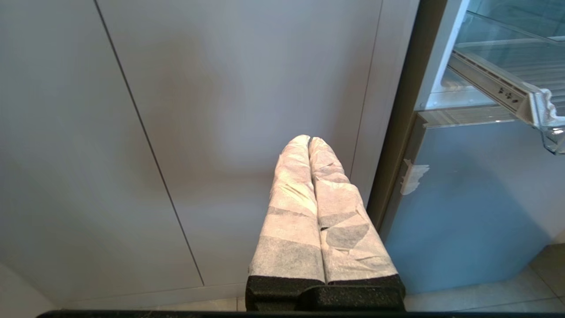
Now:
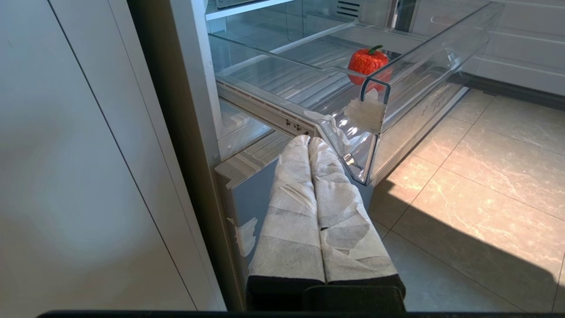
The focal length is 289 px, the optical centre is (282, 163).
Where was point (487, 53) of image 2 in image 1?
out of view
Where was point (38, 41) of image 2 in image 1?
out of view
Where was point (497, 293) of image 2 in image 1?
out of view
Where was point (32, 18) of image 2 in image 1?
out of view
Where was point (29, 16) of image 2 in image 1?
out of view
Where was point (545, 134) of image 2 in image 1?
out of view
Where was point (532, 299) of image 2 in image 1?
out of view
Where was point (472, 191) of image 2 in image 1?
out of view
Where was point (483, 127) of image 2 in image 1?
out of view
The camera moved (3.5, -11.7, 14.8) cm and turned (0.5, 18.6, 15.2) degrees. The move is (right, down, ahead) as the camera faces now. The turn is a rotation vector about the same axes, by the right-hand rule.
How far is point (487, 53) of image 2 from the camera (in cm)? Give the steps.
Same point in image 1: out of view, so can't triangulate
Estimated depth ≈ 58.8 cm
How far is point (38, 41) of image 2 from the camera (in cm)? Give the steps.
Same point in image 1: out of view, so can't triangulate
Estimated depth ≈ 24.6 cm
